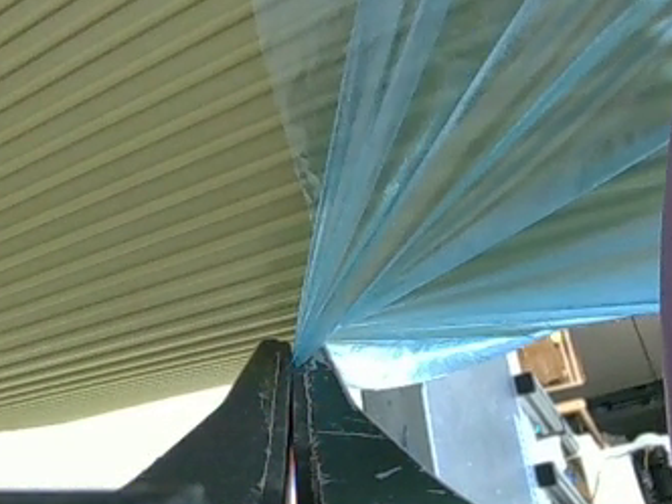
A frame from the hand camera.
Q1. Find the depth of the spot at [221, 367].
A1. Around 15.3 cm.

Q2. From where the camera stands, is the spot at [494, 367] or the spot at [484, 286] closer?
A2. The spot at [484, 286], it seems.

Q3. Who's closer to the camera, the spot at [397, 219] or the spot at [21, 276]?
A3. The nearer one is the spot at [397, 219].

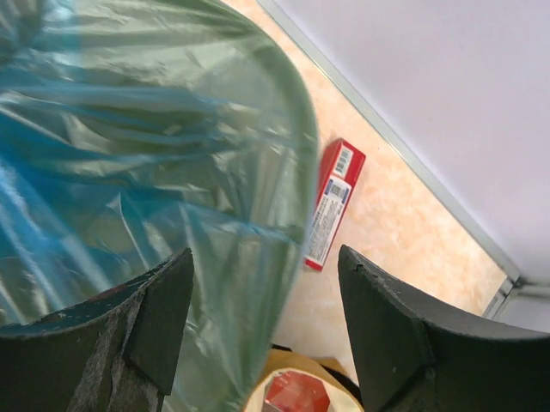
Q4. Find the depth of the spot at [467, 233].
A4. Around 56.4 cm.

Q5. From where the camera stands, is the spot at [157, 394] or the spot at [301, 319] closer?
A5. The spot at [157, 394], it seems.

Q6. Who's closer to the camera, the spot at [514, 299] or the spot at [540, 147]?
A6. The nearer one is the spot at [540, 147].

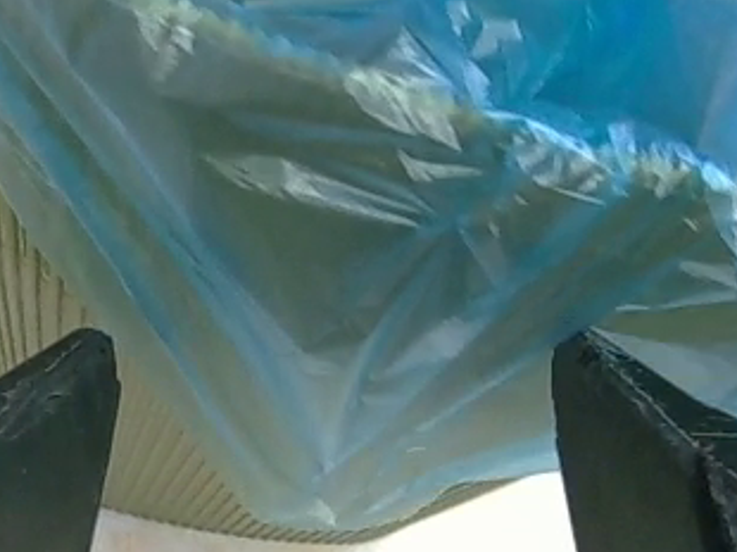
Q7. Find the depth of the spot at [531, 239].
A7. Around 12.2 cm.

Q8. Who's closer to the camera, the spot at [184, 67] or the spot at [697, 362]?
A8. The nearer one is the spot at [184, 67].

